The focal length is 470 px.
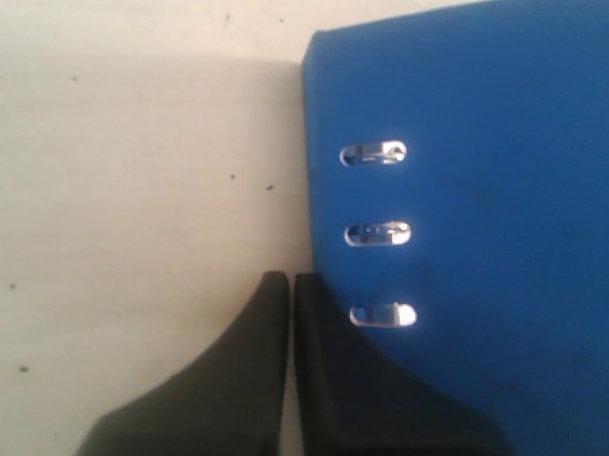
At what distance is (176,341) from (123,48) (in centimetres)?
7.2

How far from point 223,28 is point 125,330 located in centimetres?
8.1

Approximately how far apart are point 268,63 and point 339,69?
2.5 centimetres

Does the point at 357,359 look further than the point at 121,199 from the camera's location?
No

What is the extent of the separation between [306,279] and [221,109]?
5.0 cm

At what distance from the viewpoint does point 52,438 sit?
0.101 m

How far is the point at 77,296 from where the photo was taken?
0.346ft

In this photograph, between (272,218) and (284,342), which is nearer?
(284,342)

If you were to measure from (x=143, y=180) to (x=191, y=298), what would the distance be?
1.23 inches

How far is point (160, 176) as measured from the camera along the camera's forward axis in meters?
0.115

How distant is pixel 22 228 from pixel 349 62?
8.4cm

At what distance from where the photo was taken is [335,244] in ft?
0.377

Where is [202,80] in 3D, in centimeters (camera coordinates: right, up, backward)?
(-2.6, 3.3, -12.3)

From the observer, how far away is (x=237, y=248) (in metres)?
0.123

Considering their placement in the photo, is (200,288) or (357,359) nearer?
(357,359)

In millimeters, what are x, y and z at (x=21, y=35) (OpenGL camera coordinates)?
(-62, 38, -104)

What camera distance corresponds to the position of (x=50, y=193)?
0.104 m

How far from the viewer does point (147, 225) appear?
0.372 ft

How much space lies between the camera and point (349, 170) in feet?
0.377

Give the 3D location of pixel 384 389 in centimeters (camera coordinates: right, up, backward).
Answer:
(1.2, -2.6, -6.7)

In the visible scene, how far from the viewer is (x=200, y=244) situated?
0.390 ft
